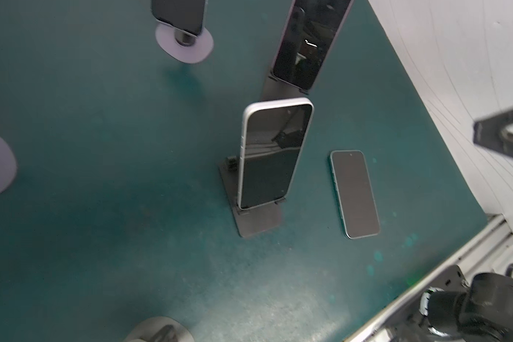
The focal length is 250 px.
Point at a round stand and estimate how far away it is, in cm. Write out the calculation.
Location: (192, 53)
Edge pixels: (157, 41), (212, 47)
Span in the image = sqrt((212 - 157)^2 + (47 - 41)^2) = 55 px
Real span ≈ 8.5 cm
Distance from the camera = focal length * real span / span in the image = 250 * 8.5 / 55 = 38.6 cm
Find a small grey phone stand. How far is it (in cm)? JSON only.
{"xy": [255, 220], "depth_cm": 36.4}
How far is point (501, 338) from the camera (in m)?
0.291
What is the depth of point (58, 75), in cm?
33.0
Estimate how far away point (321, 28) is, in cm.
34.5
